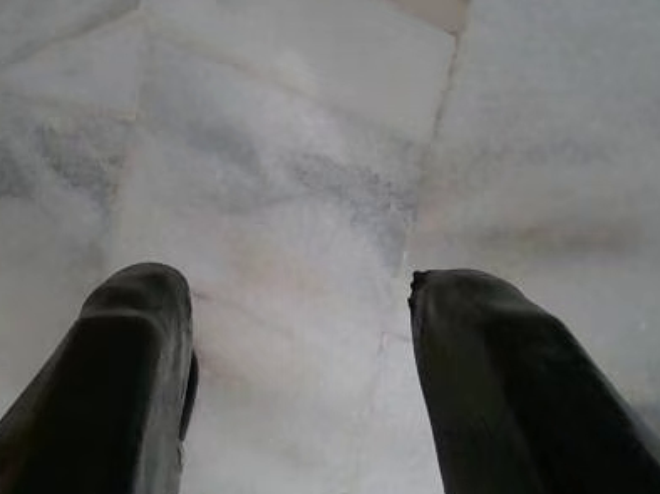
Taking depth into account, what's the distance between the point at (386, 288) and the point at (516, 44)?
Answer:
26.5 cm
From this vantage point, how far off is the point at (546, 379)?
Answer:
6.8 cm
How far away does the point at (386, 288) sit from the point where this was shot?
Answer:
64.3 cm
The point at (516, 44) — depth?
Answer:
65.8 cm
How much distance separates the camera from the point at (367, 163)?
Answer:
64.0 cm
